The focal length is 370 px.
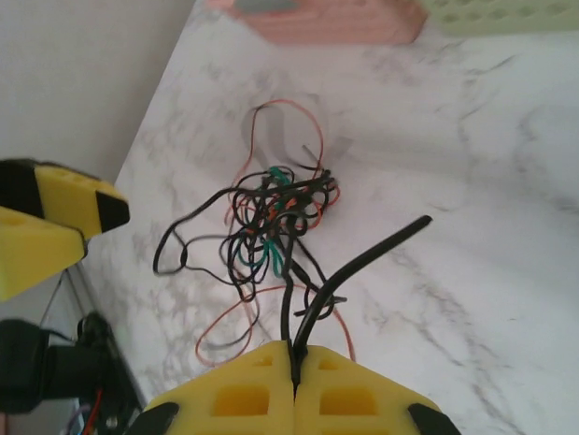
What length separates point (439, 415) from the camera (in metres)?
0.06

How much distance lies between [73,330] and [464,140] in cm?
62.2

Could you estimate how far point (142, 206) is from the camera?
538 millimetres

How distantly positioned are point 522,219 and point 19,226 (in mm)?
246

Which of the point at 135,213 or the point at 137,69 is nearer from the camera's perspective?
the point at 135,213

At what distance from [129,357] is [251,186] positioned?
0.26 m

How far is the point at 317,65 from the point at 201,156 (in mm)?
186

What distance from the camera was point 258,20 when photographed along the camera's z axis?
347mm

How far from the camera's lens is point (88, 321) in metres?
0.52

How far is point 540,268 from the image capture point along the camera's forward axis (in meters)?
0.18

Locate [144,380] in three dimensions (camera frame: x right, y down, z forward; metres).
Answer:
(-0.160, 0.179, 0.403)

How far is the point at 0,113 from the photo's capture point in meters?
0.57

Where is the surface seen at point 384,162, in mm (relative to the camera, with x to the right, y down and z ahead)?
(68, -40, 266)

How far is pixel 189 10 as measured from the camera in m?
0.69

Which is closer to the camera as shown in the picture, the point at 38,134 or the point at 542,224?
the point at 542,224

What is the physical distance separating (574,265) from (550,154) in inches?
2.35

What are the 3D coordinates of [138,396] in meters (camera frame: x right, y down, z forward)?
(-0.166, 0.197, 0.403)

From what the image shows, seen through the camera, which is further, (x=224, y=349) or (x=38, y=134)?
(x=38, y=134)

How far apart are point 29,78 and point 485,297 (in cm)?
69.1

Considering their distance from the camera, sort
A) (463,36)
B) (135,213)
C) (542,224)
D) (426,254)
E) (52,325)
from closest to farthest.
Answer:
(542,224) → (426,254) → (463,36) → (135,213) → (52,325)

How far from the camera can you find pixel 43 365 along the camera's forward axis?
0.40 metres

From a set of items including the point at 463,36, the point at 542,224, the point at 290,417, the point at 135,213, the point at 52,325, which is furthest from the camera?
the point at 52,325

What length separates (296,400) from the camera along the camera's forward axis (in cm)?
6.4
